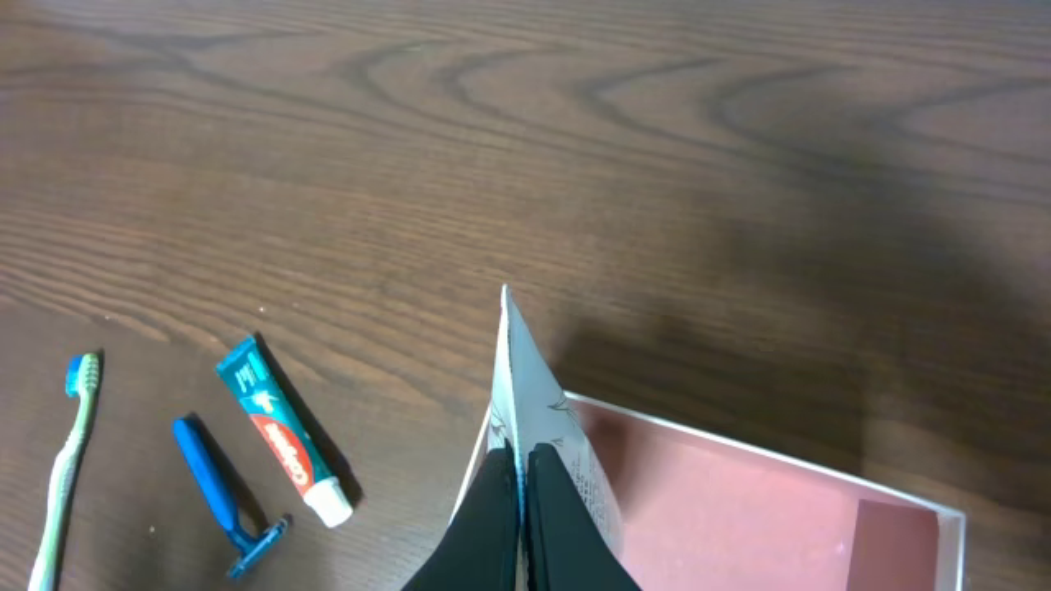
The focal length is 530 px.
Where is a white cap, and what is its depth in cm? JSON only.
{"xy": [322, 498], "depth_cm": 31.6}
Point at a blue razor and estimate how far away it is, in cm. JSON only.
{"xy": [253, 547], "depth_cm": 32.4}
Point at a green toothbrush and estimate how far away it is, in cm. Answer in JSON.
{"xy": [86, 366], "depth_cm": 38.9}
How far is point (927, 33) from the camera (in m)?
0.36
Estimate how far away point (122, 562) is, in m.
0.35
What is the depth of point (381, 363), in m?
0.36
